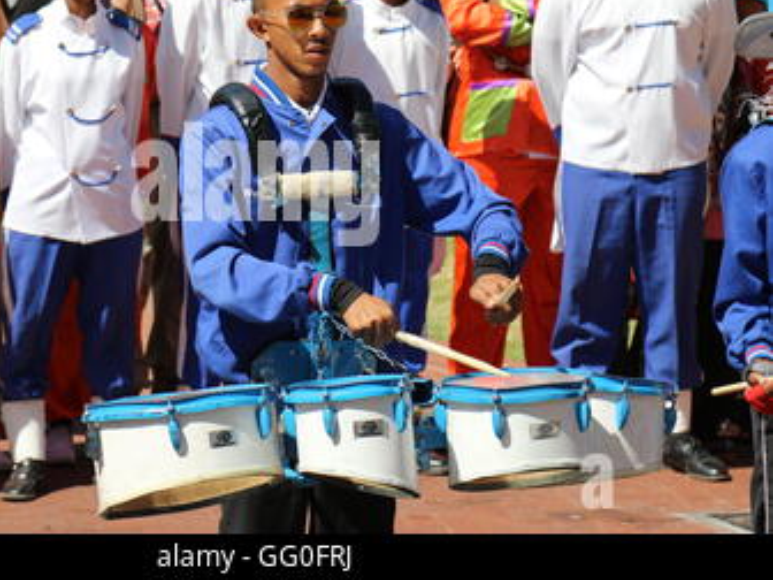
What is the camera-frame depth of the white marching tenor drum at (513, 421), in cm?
1065.4
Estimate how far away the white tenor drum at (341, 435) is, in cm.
1059.9
